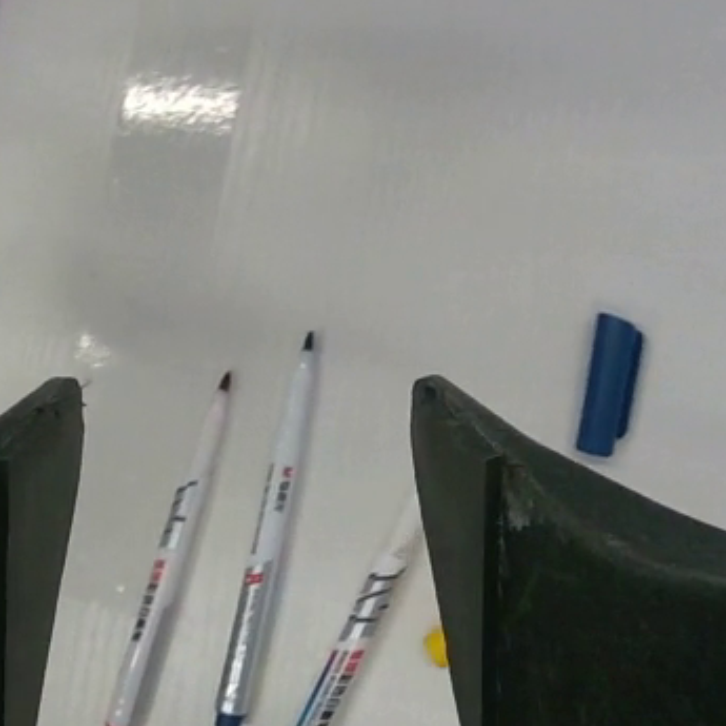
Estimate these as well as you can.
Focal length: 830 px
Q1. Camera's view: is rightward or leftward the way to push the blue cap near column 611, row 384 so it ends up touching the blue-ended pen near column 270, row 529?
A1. leftward

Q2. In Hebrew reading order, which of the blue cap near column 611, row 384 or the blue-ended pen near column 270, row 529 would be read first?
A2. the blue cap

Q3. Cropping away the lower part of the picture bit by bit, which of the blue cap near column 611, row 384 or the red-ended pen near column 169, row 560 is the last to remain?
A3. the blue cap

